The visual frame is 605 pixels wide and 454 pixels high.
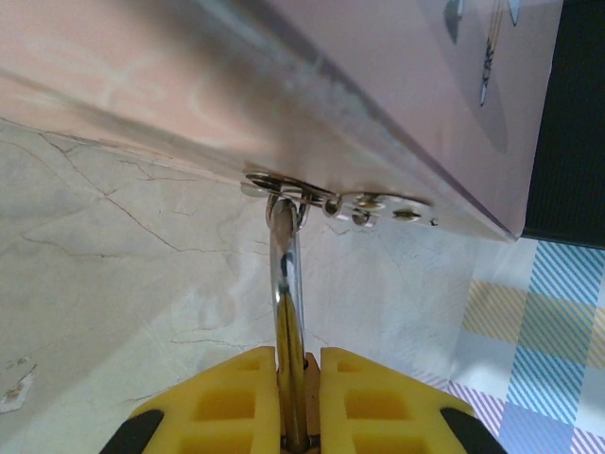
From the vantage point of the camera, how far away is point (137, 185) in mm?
107

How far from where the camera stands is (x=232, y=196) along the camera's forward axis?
0.451ft

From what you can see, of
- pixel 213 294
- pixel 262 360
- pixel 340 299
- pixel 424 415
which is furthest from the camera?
pixel 340 299

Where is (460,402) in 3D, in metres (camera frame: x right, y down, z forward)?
(0.029, 0.031, 0.065)

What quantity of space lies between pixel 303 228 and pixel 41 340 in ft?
0.373

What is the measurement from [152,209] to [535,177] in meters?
0.485

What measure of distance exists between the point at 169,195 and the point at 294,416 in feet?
0.251

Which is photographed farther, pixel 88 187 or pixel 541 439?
pixel 541 439

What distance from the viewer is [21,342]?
0.292ft

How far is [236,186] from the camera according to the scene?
0.138 meters

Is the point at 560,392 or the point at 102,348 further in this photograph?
the point at 560,392

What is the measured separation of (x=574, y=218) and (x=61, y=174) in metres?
0.508

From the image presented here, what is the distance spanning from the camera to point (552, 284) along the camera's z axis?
1.888 feet

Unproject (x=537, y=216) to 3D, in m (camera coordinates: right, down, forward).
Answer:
(0.294, -0.015, 0.450)

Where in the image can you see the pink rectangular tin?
(379,76)

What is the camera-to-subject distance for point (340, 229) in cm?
20.9

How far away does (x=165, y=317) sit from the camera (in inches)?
4.82

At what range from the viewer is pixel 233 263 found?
14.4 cm
